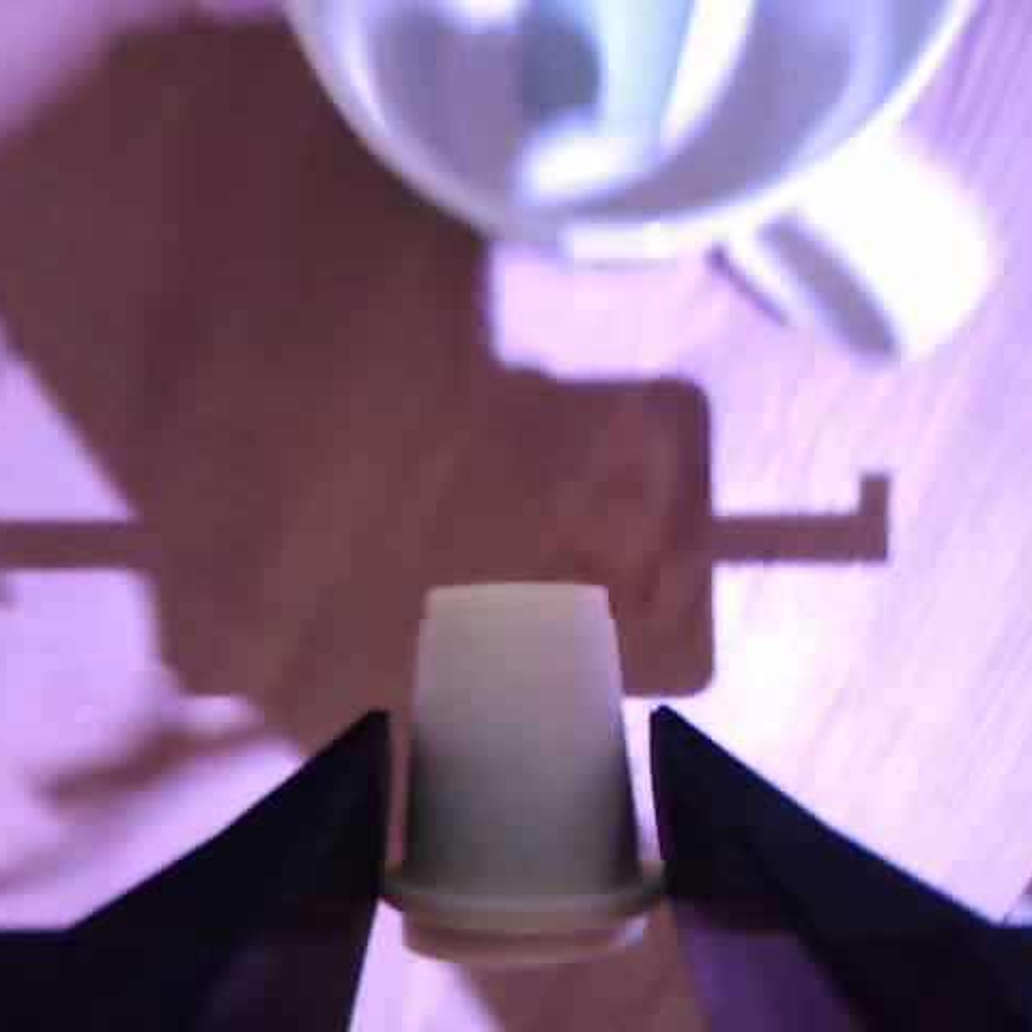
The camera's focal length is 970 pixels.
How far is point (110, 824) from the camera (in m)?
0.216
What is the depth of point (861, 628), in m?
0.198
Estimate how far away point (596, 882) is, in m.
0.105
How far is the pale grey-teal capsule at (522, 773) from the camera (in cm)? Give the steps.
Real size ≈ 4.4 cm
Opposite edges: (522, 583), (522, 964)
Apparent size = 964 - 583 = 381 px
Depth = focal length · real size / apparent size = 970 · 4.4 / 381 = 11.2 cm
